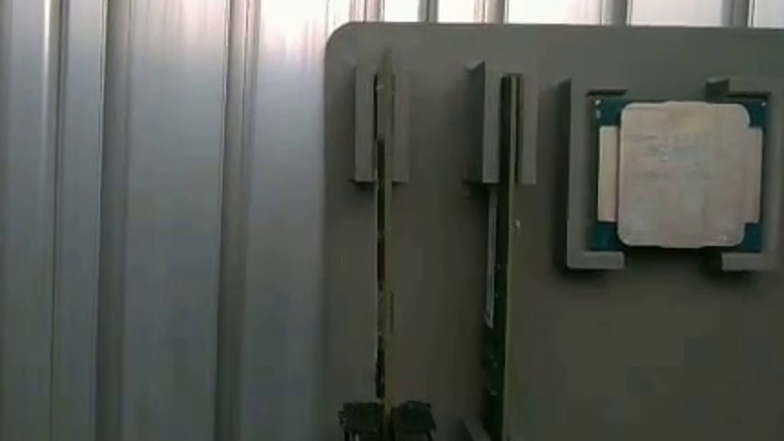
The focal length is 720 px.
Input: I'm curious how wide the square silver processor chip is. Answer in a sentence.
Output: Measured across, the square silver processor chip comes to 0.043 m.
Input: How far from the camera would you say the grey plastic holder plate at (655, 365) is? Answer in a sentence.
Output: The depth of the grey plastic holder plate at (655, 365) is 0.227 m.
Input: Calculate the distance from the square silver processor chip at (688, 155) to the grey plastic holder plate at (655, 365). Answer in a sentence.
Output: The estimated distance from the grey plastic holder plate at (655, 365) to the square silver processor chip at (688, 155) is 0.068 m.
